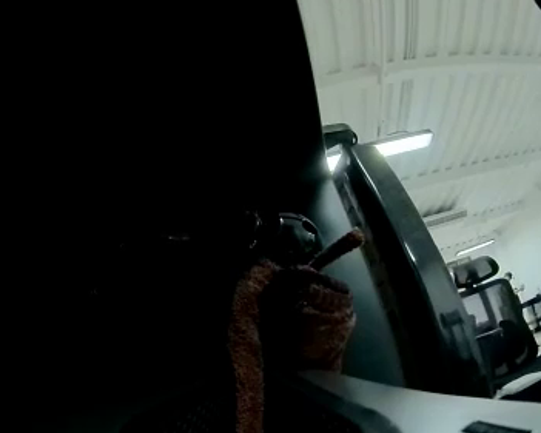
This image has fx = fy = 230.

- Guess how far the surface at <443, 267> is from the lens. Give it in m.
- around 0.15 m
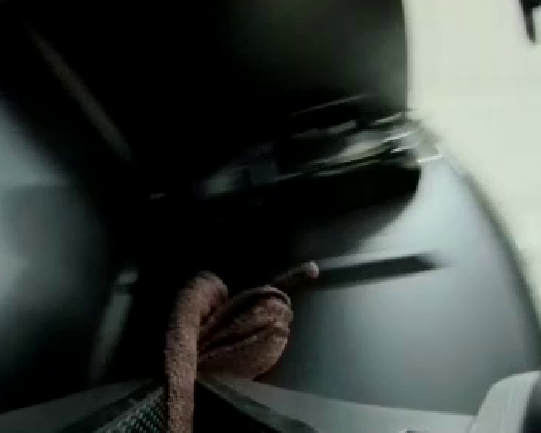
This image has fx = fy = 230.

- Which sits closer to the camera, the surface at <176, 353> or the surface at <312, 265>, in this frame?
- the surface at <176, 353>
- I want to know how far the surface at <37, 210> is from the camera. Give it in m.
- around 0.12 m
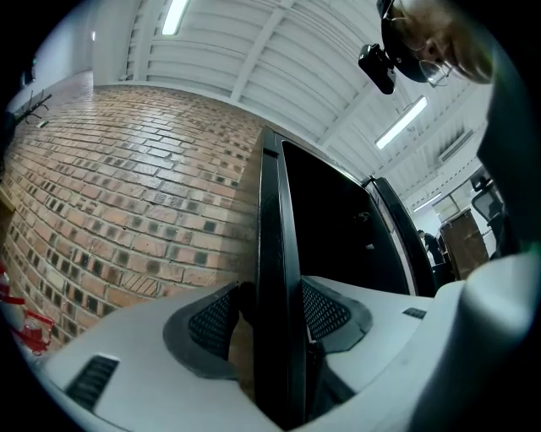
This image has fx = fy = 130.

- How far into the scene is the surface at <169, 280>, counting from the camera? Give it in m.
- around 0.29 m
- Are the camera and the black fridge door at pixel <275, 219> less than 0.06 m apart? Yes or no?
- no
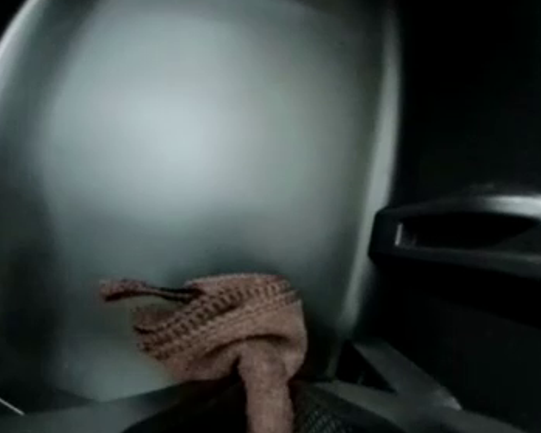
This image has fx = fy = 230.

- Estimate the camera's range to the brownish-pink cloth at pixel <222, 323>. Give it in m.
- around 0.08 m
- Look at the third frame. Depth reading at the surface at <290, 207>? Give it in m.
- around 0.13 m
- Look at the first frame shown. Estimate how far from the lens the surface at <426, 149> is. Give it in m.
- around 2.61 m
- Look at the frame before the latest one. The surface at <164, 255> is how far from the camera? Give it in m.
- around 0.31 m
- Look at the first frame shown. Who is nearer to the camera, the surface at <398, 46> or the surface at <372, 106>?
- the surface at <398, 46>
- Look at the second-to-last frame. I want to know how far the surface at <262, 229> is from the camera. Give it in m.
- around 0.11 m
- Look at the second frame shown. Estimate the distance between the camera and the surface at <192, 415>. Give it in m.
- around 0.08 m
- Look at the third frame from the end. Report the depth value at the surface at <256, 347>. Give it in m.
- around 0.11 m
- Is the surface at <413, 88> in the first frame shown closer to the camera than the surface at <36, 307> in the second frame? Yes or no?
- no
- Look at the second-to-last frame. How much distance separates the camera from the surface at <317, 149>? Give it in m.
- around 1.60 m
